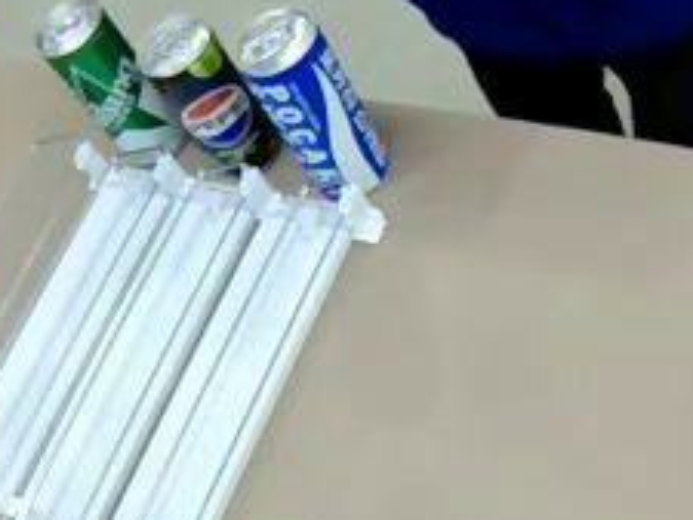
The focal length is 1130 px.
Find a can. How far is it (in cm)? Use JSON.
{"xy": [291, 66], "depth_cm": 61.5}
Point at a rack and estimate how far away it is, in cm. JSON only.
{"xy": [87, 389], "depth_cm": 72.5}
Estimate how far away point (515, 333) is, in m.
0.63
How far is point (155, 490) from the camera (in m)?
0.67
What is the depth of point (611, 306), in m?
0.61
